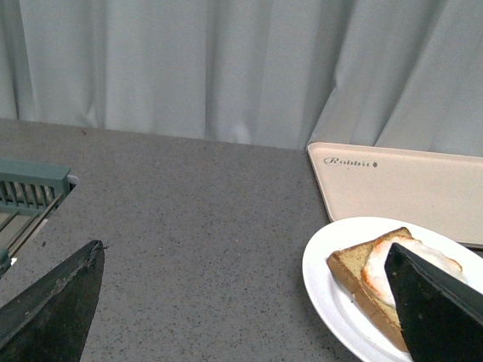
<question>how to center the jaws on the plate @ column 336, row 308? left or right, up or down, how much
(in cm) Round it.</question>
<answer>Slide 12cm to the right and 20cm down.</answer>
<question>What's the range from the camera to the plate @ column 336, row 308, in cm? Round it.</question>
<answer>Roughly 34cm from the viewpoint.</answer>
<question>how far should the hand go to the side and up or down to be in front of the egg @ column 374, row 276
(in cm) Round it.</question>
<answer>Approximately 16cm to the right and 18cm down.</answer>
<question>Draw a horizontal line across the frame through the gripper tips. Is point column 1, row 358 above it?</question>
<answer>No.</answer>
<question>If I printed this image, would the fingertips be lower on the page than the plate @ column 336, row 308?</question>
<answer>No.</answer>
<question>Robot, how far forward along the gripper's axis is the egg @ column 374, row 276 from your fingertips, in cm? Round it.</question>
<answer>The egg @ column 374, row 276: 18cm.</answer>
